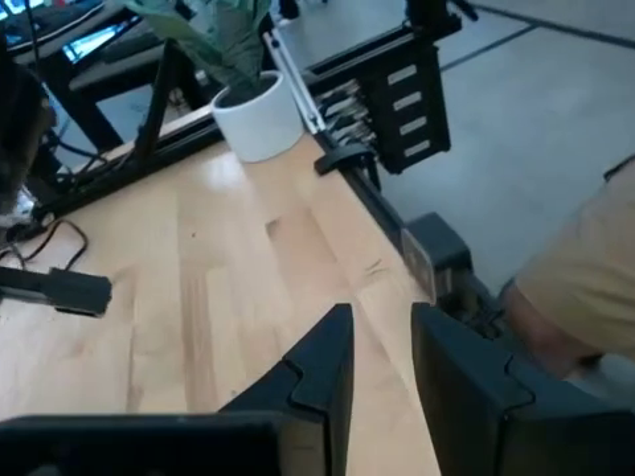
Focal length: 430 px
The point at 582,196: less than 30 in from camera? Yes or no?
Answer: no
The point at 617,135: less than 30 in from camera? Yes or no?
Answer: no
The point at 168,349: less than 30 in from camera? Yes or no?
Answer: yes
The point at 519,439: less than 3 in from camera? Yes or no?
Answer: yes
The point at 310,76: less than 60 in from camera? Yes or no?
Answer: yes
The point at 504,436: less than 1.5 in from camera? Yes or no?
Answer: no
